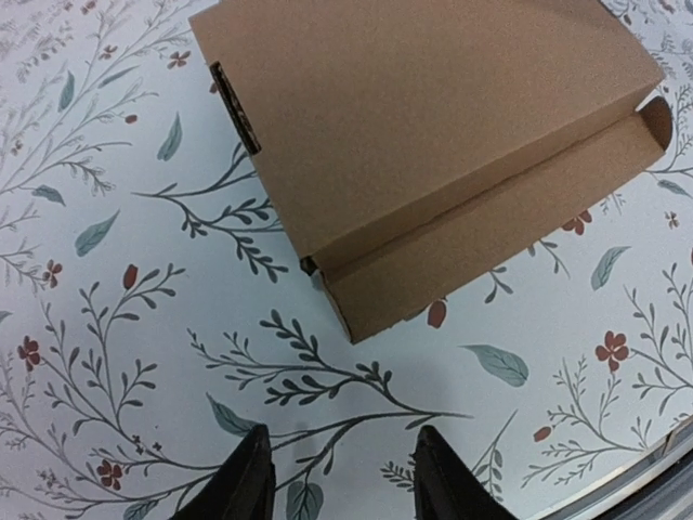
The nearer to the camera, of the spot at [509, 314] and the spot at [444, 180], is the spot at [444, 180].
